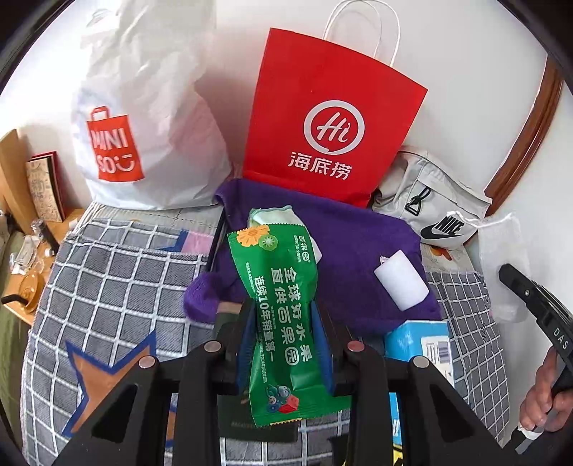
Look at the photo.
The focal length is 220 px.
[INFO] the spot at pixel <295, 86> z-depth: 21.6 cm
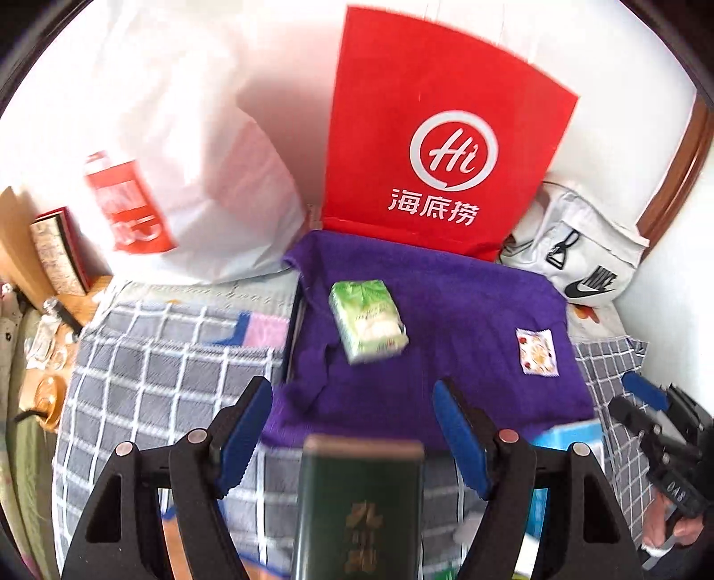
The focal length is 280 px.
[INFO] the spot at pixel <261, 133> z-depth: 18.6 cm
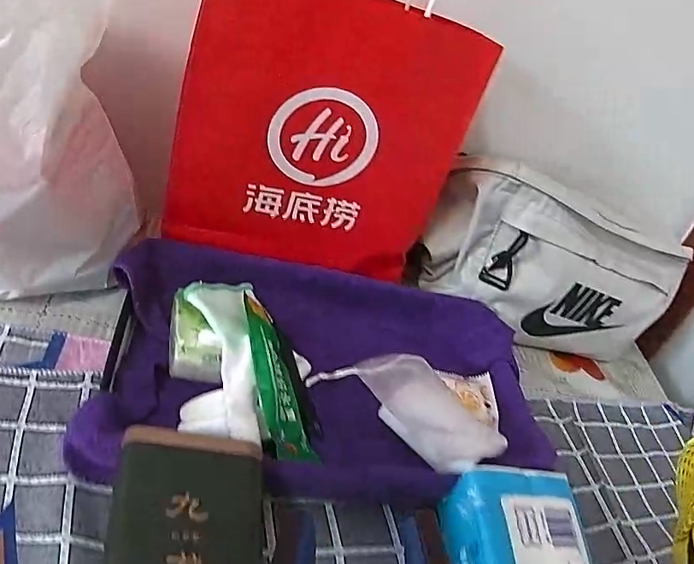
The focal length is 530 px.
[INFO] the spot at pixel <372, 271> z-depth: 48.8 cm
